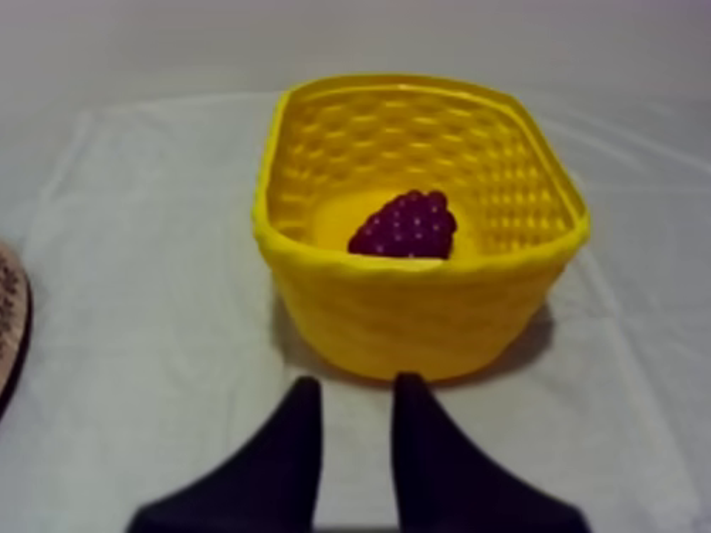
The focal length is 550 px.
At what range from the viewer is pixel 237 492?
0.07 m

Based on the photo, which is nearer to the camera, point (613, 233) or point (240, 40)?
point (613, 233)

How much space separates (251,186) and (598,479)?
1.179 ft

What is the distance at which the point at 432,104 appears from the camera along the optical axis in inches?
16.16

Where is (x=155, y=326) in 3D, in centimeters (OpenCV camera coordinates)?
(-13.6, 4.1, 35.6)

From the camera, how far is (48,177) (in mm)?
497

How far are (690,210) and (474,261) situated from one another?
352 millimetres

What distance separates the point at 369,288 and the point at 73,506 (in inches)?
8.10

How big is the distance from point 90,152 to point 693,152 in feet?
2.22

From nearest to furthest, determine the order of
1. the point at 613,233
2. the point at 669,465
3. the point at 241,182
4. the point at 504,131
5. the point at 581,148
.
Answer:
the point at 669,465 → the point at 504,131 → the point at 613,233 → the point at 241,182 → the point at 581,148

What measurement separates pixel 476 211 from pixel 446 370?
6.41 inches

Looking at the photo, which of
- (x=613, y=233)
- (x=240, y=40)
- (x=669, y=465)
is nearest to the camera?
(x=669, y=465)

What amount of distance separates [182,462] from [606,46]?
0.66 metres

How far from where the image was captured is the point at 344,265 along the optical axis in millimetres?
241

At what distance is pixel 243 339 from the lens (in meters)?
0.35

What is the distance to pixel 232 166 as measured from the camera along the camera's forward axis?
0.50 m

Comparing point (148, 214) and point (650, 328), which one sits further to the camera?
point (148, 214)

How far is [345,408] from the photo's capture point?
1.020 ft

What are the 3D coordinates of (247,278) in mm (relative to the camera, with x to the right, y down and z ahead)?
(-77, 9, 391)

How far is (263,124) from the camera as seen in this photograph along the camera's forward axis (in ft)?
1.84

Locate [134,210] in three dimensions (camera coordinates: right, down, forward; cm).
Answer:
(-19.3, -4.9, 45.2)

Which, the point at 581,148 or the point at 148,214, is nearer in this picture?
the point at 148,214

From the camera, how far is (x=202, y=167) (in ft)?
1.64
